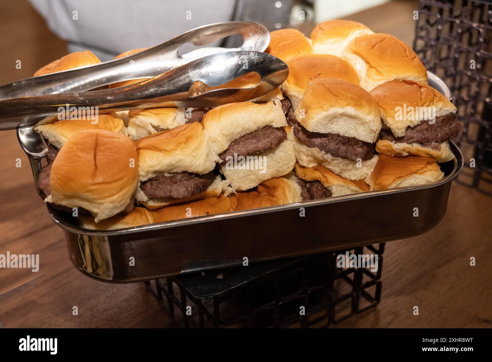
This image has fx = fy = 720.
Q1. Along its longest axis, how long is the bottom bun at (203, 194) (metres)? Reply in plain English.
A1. My estimate is 0.07 metres.

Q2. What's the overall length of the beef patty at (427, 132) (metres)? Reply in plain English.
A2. I'd put the beef patty at (427, 132) at 0.06 metres.

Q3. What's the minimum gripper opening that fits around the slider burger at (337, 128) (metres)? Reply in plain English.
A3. I'd put it at 0.07 metres.

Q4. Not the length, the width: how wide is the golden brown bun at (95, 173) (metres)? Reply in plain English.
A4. Something like 0.07 metres.

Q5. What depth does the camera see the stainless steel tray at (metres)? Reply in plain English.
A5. About 0.50 metres.

